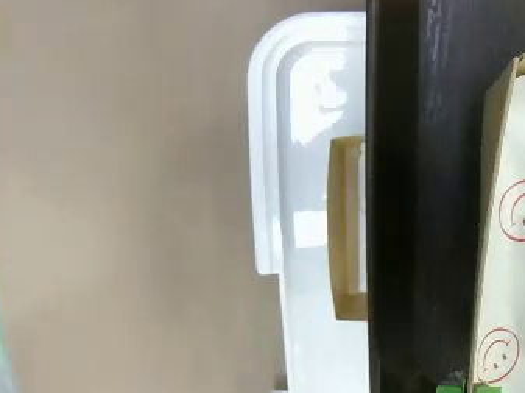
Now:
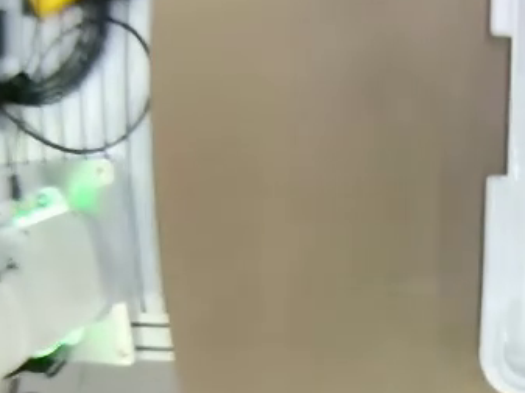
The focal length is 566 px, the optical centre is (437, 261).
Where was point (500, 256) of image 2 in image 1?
out of view
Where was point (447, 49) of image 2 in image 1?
[229, 274]
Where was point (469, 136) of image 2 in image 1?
[257, 348]
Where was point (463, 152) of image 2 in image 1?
[254, 361]
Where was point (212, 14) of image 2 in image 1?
[32, 240]
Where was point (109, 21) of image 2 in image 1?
out of view
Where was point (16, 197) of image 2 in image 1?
out of view
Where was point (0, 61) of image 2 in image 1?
out of view
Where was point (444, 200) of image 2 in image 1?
out of view
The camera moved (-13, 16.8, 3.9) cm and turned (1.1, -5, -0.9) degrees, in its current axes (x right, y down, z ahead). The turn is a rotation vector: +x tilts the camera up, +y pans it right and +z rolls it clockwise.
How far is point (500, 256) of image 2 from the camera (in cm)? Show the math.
Match in image 1: out of view, so can't triangulate
Depth ≈ 40.9 cm
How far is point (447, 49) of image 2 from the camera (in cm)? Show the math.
Match in image 1: (229, 274)
Lens distortion: too large to triangulate
Depth ≈ 38.6 cm
